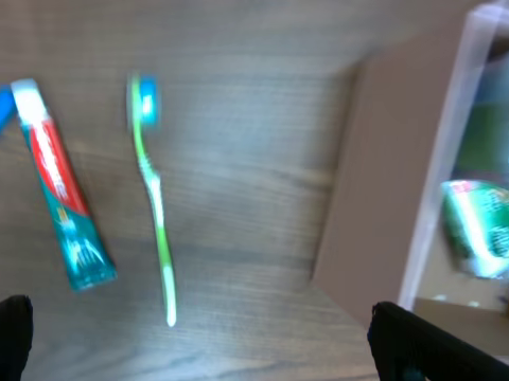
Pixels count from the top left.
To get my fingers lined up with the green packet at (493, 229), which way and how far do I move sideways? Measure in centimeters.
22.4 centimeters to the right.

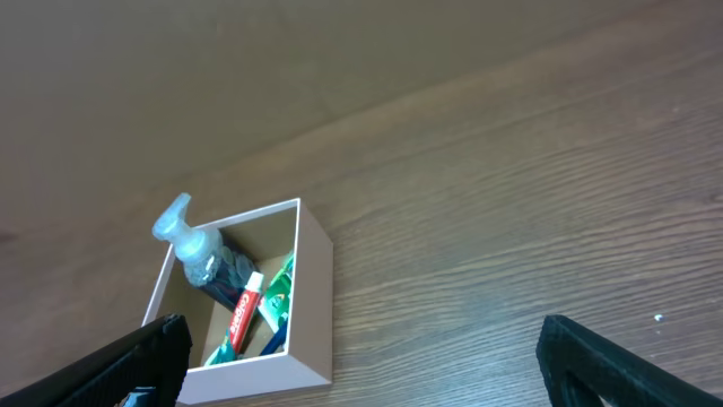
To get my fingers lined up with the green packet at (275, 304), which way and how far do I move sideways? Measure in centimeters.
10.3 centimeters to the left.

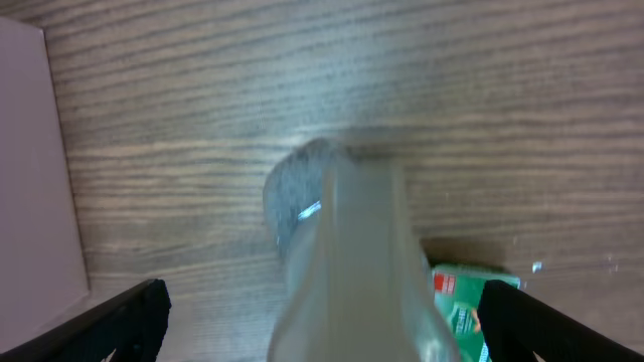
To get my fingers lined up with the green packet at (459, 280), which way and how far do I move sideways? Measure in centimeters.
8.4 centimeters to the right.

